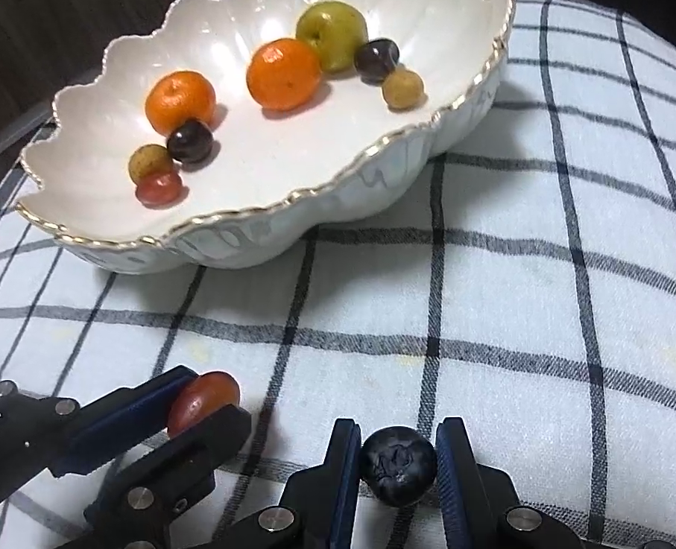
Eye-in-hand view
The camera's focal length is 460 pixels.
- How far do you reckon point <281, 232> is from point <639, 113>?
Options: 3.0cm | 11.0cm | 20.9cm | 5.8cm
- 20.9cm
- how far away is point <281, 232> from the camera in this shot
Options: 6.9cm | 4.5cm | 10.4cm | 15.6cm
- 15.6cm
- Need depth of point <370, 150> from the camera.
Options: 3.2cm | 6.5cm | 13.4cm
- 13.4cm
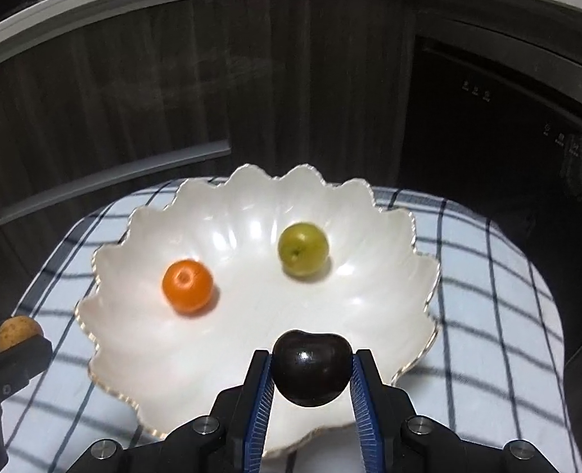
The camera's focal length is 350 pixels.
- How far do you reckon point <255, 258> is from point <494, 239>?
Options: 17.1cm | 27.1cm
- 27.1cm
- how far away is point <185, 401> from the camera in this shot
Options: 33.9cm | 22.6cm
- 22.6cm
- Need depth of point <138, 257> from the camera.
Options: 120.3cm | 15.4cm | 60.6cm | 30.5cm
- 30.5cm
